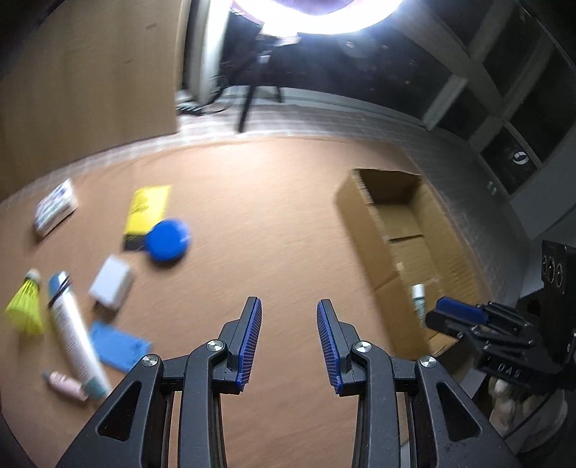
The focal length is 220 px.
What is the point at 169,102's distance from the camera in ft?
0.873

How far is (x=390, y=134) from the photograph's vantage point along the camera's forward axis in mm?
541

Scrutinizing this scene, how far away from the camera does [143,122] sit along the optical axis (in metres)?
0.267

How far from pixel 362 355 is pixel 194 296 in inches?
7.21

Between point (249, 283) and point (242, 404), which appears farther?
point (249, 283)

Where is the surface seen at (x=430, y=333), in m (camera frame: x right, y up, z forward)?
(0.198, -0.124, 0.248)

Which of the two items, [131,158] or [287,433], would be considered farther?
[131,158]

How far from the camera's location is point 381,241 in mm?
238

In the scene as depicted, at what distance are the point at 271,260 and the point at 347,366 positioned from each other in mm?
185

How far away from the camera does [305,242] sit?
0.274 m

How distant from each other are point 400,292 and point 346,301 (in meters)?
0.065

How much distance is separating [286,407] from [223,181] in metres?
0.284

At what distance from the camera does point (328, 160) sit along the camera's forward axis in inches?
14.65

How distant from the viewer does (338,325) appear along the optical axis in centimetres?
9.5

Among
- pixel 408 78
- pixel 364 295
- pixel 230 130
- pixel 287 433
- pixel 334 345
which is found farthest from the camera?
pixel 408 78

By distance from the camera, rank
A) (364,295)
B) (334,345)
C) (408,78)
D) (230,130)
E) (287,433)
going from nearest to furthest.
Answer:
(334,345) < (287,433) < (364,295) < (230,130) < (408,78)

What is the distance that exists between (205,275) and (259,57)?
0.368m

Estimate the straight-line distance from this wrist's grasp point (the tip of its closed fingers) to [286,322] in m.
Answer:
0.101

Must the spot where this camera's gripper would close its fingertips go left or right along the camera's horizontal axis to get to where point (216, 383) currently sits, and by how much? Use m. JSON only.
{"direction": "left", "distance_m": 0.026}

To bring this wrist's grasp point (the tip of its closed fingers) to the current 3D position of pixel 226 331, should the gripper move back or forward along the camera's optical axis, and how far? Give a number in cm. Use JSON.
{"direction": "back", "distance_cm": 4.1}

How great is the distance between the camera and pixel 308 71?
436mm

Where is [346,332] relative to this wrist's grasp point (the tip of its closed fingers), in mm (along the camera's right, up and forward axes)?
(25, -3, -40)

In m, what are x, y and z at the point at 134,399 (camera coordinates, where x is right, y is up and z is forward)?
(-0.052, -0.051, 0.047)

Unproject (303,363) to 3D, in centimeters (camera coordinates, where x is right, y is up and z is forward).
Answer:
(1.5, -12.0, 20.4)

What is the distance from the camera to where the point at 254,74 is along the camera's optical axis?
29.7 centimetres

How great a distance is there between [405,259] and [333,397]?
22.0cm

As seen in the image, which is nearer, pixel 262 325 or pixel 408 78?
pixel 262 325
